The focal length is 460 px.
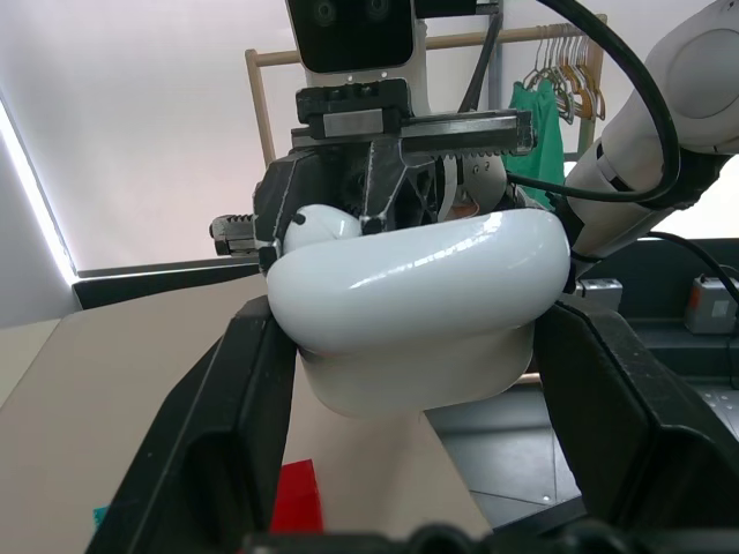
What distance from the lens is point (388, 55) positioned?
0.15m

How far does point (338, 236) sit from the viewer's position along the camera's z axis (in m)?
0.10

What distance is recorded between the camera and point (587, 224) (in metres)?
0.31

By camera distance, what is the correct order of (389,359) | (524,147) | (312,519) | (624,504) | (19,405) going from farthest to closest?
1. (19,405)
2. (312,519)
3. (524,147)
4. (389,359)
5. (624,504)

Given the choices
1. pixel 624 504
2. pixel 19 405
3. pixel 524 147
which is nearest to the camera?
pixel 624 504

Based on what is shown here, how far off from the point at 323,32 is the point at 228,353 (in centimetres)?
12.3

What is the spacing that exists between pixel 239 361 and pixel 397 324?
0.03 metres

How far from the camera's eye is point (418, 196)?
0.424 ft

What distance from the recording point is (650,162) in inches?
10.12

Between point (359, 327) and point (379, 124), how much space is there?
8.5cm

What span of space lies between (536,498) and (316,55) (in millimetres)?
1132

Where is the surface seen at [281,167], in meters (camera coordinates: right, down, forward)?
(-0.025, -0.032, 0.131)

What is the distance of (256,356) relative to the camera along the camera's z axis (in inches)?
2.85

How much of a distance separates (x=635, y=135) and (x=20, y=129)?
4.356 feet

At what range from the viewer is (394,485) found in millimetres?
303

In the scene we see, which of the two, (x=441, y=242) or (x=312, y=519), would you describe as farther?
(x=312, y=519)

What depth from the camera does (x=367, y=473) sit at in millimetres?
314

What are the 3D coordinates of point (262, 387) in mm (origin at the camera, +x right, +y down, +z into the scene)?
(-16, 17, 71)

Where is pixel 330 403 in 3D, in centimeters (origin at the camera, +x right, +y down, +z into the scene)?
(-0.8, 2.8, 10.1)

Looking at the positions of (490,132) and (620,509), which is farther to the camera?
(490,132)

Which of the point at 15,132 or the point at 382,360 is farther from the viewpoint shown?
the point at 15,132

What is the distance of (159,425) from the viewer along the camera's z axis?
0.06 metres

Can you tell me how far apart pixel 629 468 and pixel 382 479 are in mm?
271
